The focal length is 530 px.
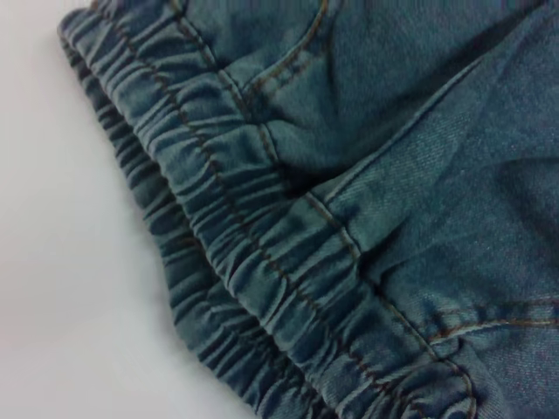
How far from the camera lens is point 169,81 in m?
0.209

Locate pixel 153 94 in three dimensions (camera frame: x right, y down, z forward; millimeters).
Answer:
(-46, -45, 207)

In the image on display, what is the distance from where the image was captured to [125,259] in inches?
8.41

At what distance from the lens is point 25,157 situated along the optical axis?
219 mm

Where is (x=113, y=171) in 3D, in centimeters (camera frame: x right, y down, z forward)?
(-6.5, -1.6, 21.8)

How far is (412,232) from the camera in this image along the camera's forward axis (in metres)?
0.216

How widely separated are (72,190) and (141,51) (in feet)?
0.205

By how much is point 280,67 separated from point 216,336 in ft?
0.364

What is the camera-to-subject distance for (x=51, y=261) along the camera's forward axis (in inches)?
8.43

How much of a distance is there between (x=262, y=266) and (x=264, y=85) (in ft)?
0.241

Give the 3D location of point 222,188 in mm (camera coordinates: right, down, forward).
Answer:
(-19, -9, 203)

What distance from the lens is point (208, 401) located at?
20.7 centimetres

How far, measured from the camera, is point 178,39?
213mm

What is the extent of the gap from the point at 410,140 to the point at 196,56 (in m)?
0.091

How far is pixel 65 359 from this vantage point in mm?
210

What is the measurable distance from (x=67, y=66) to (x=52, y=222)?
65mm

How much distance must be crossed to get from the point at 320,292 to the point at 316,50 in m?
0.100

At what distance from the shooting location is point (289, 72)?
0.218 metres
